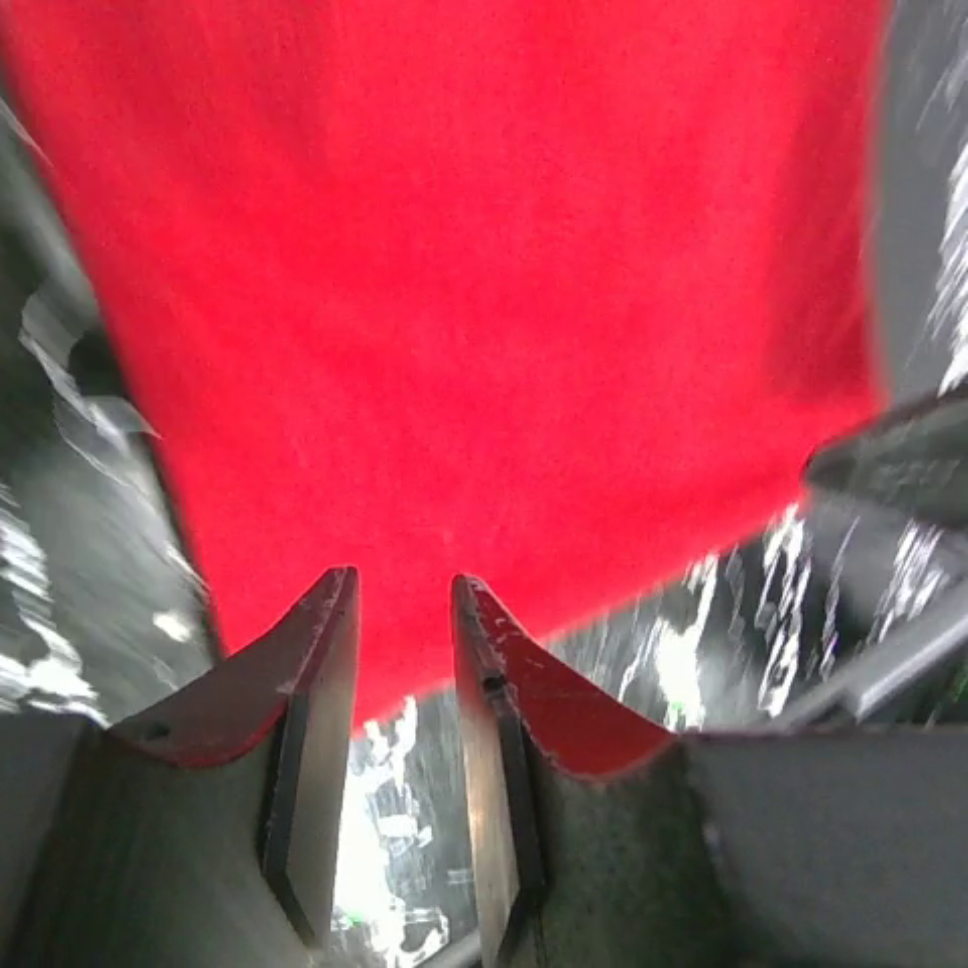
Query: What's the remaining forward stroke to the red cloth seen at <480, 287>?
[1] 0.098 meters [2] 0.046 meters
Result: 1
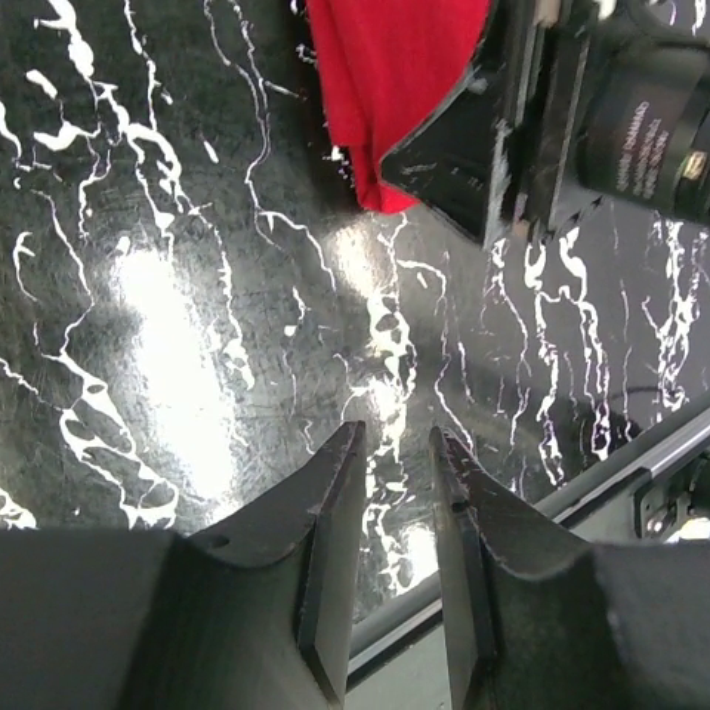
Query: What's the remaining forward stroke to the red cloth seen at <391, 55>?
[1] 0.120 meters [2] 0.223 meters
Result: 2
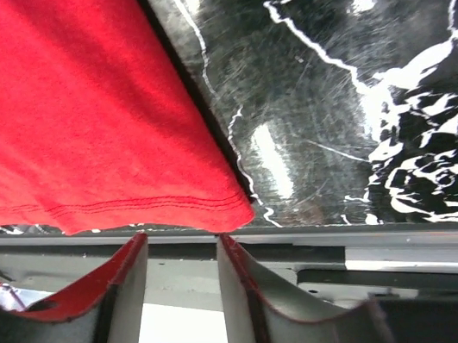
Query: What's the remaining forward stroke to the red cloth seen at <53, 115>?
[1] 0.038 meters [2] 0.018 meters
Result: 1
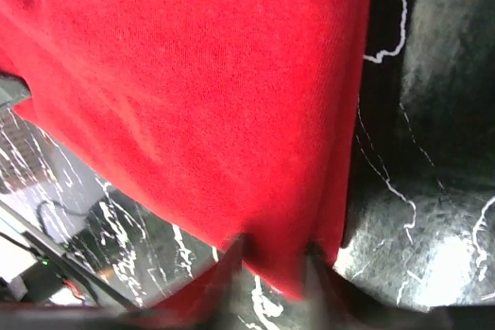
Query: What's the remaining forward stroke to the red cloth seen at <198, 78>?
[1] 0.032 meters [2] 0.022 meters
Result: 1
